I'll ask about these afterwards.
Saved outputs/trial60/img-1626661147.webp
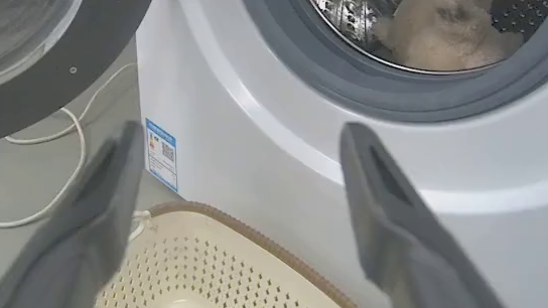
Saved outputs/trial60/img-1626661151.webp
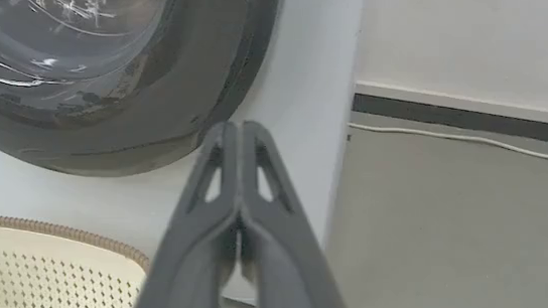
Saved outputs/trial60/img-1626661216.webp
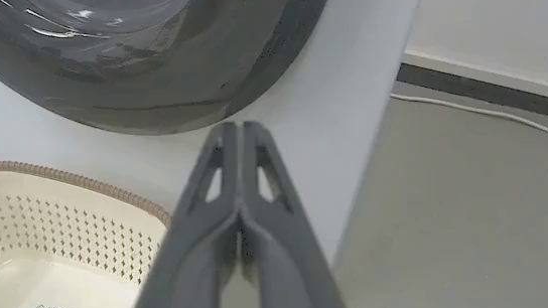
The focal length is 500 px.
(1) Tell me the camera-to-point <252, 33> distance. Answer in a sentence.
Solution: The distance from the camera to point <252, 33> is 38.0 centimeters.
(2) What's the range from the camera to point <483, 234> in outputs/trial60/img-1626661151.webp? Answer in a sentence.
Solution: Along the camera's viewing axis, point <483, 234> in outputs/trial60/img-1626661151.webp is 82.7 centimeters out.
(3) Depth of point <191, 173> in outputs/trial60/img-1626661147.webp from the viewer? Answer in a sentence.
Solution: Point <191, 173> in outputs/trial60/img-1626661147.webp is at a depth of 70.8 centimeters.
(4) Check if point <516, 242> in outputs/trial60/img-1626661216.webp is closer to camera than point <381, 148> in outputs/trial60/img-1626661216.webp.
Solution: yes
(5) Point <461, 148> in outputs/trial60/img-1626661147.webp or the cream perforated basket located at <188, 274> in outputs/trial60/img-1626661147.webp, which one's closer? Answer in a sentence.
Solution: Comparing how far the cream perforated basket located at <188, 274> in outputs/trial60/img-1626661147.webp and point <461, 148> in outputs/trial60/img-1626661147.webp are from the camera, the nearer is point <461, 148> in outputs/trial60/img-1626661147.webp.
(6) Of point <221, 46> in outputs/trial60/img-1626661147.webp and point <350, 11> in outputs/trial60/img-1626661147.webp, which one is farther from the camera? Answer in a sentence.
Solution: For point <350, 11> in outputs/trial60/img-1626661147.webp versus point <221, 46> in outputs/trial60/img-1626661147.webp, the deeper object is point <350, 11> in outputs/trial60/img-1626661147.webp.
